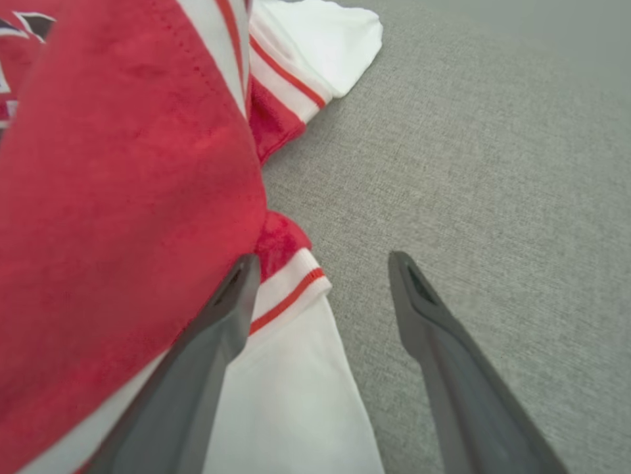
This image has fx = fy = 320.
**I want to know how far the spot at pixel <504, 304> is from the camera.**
Approximately 0.128 metres

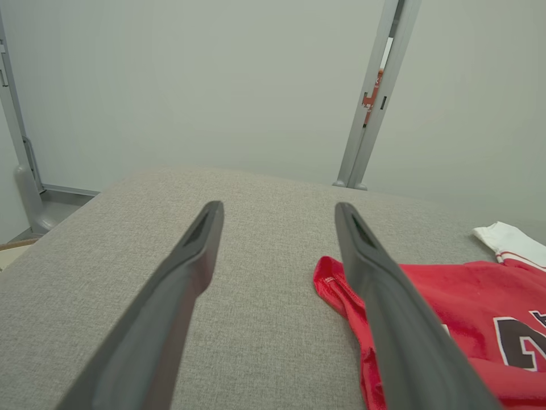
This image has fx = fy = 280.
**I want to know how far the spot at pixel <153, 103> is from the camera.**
Approximately 0.756 metres

